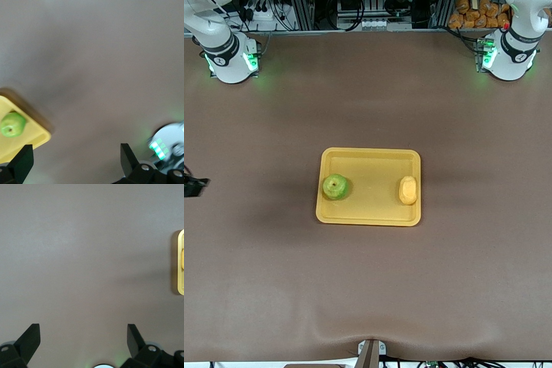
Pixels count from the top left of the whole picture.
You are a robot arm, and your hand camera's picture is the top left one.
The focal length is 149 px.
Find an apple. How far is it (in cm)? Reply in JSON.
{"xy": [12, 124], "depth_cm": 47.9}
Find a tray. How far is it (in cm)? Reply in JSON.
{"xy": [36, 134], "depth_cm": 59.8}
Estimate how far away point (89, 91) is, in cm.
51.7
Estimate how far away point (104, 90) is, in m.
0.522
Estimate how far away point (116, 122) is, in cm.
61.2
